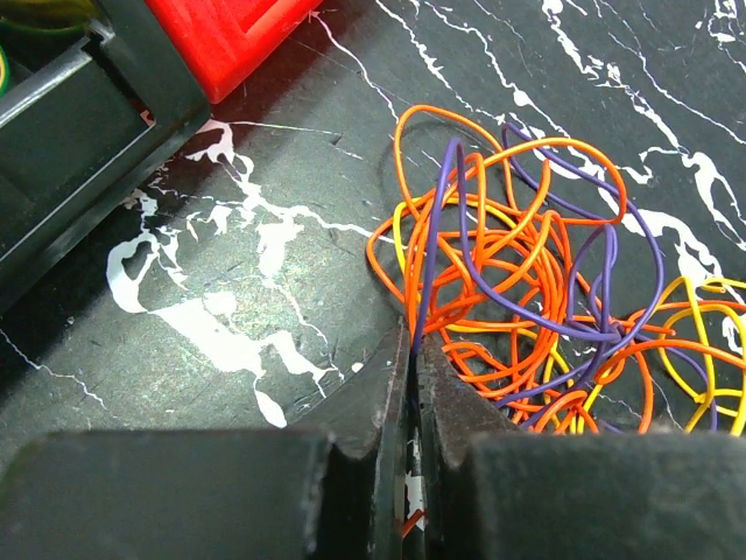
To avoid the black plastic bin at (51,154), does the gripper go right or left?
right
left or right: which way does the black plastic bin at (51,154) go to reach the red plastic bin at (226,34)?
right
Moving the gripper 80mm ahead, are its fingertips carried past the red plastic bin at (226,34)? Yes or no?
Yes.
